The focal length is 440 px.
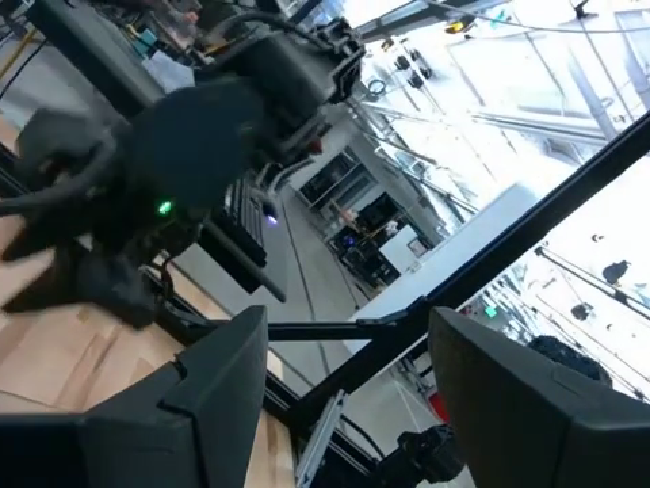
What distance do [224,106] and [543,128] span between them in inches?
169.93

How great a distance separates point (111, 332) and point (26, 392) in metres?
0.146

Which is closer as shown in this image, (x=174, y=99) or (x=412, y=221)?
(x=174, y=99)

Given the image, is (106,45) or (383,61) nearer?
(106,45)

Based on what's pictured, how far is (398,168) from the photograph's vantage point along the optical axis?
4.880 meters

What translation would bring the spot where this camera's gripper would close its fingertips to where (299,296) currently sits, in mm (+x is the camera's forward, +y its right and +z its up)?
(3456, -213, -404)

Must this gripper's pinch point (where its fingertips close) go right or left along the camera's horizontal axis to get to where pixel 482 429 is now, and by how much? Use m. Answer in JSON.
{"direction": "right", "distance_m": 0.022}

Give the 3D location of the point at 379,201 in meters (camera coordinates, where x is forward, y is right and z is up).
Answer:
(4.846, 0.596, 0.466)

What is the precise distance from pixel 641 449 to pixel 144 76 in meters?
1.038

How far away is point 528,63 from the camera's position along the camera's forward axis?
12.621 ft

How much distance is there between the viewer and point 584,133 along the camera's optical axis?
3.633 m

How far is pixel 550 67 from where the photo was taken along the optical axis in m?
3.636

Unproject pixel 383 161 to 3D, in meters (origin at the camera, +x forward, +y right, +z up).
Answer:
(4.880, 0.645, 0.903)

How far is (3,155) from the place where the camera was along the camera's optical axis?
21.19 inches

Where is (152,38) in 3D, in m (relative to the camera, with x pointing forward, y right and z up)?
(1.121, -0.449, 0.533)

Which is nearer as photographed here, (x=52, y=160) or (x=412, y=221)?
(x=52, y=160)

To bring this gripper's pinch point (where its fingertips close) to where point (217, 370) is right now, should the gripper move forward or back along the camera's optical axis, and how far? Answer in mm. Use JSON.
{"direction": "back", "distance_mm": 40}

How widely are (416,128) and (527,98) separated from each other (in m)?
1.138

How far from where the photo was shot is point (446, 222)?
4833 mm

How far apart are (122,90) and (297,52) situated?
60.0 centimetres

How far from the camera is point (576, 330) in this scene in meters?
3.927

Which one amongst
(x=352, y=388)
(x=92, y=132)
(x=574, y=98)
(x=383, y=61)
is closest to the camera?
(x=92, y=132)

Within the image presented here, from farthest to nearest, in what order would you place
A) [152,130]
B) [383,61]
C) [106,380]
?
1. [383,61]
2. [106,380]
3. [152,130]

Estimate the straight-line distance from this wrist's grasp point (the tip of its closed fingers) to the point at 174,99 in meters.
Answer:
0.182

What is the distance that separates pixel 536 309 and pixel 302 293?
2.196 m

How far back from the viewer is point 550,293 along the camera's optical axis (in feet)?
13.299

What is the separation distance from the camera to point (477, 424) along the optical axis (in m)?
0.081
